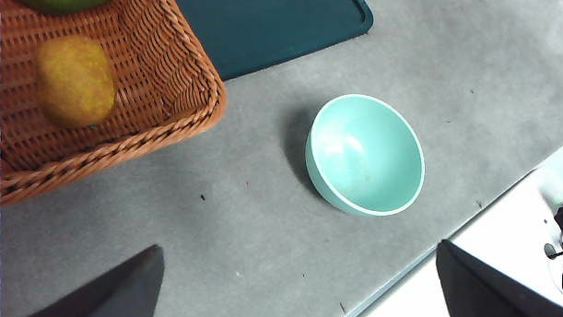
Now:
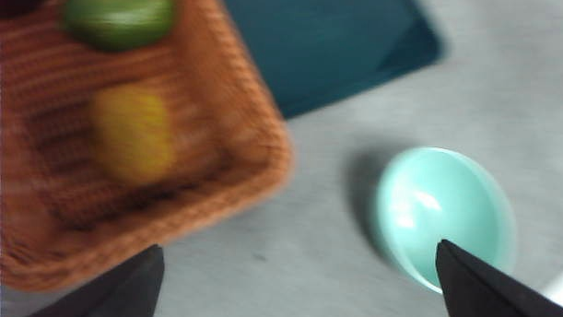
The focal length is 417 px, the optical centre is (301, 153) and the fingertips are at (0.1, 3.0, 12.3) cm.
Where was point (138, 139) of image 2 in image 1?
[80, 81]
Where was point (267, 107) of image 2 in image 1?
[204, 56]
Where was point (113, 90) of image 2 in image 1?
[58, 41]
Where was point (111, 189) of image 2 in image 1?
[55, 135]
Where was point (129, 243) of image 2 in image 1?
[70, 163]
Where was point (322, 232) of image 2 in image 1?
[260, 176]
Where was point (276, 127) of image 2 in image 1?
[212, 73]
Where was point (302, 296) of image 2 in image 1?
[242, 229]
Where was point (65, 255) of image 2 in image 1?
[11, 177]
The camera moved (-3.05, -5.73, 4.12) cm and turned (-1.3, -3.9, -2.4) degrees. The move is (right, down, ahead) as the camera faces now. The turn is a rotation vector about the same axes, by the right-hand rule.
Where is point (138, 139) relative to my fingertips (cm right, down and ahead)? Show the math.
Match in image 1: (80, 81)
Lens distortion: small
Without the rotation = (80, 81) rotated by (1.3, 3.9, 2.4) degrees = (118, 65)
Shift in y = 65 - 139 = -74 px
Pixels from centre = 65 - 153 = -88 px
Depth = (focal length * move down - pixels from centre * move ahead) / shift = (417 * (-5.73) - (-88) * 4.12) / (-74) = (-2389.41 - (-362.56)) / (-74) = -2026.85 / (-74) = 27.4 cm
Right of the camera = (x - centre x) * depth / focal length = (138 - 301) * 27.4 / 417 = -10.7 cm
Down from the camera = (y - centre y) * depth / focal length = (139 - 153) * 27.4 / 417 = -0.9 cm
From the fingertips = (right, down, depth) - fingertips = (-10.7, -0.9, 27.4) - (0.1, 3.0, 12.3) = (-10.8, -3.9, 15.1) cm
Would the fingertips close on that exact spot? no
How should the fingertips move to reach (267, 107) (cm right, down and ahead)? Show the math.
Match in image 1: (204, 56)
Lens distortion: small
Without the rotation = (204, 56) rotated by (1.3, 3.9, 2.4) degrees = (237, 44)
Shift in y = 44 - 107 = -63 px
Pixels from centre = 44 - 153 = -109 px
Depth = (focal length * move down - pixels from centre * move ahead) / shift = (417 * (-5.73) - (-109) * 4.12) / (-63) = (-2389.41 - (-449.08)) / (-63) = -1940.33 / (-63) = 30.8 cm
Right of the camera = (x - centre x) * depth / focal length = (267 - 301) * 30.8 / 417 = -2.5 cm
Down from the camera = (y - centre y) * depth / focal length = (107 - 153) * 30.8 / 417 = -3.4 cm
From the fingertips = (right, down, depth) - fingertips = (-2.5, -3.4, 30.8) - (0.1, 3.0, 12.3) = (-2.6, -6.4, 18.5) cm
Would the fingertips close on that exact spot? no
